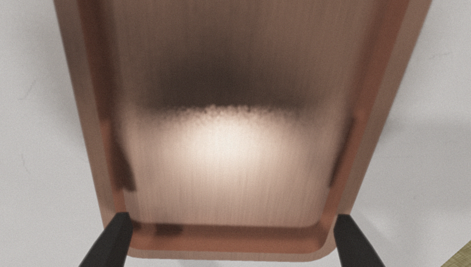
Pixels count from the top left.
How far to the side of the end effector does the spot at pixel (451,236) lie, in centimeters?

Just about 12.1 centimeters right.

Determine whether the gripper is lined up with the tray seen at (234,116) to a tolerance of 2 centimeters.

No

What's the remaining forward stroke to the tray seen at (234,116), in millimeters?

20 millimeters forward.

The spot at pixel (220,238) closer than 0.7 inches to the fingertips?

No

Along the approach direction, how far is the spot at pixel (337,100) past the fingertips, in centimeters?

2.2 centimeters along the approach axis.

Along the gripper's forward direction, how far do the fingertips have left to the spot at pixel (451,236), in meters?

Around 0.021 meters to go.

